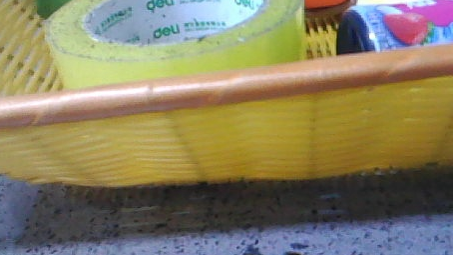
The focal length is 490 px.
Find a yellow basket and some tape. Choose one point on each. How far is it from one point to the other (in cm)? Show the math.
Yellow basket: pixel (271, 126), depth ≈ 15.1 cm
Tape: pixel (177, 21), depth ≈ 25.6 cm
Gap in the image plane ≈ 7.8 cm
Depth gap = 25.6 − 15.1 = 10.5 cm
Straight-line distance = √(gap in the image plane² + depth gap²) = √(7.8² + 10.5²) = 13.1 cm
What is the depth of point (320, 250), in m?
0.173
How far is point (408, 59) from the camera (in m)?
0.127
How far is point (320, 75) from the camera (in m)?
0.130
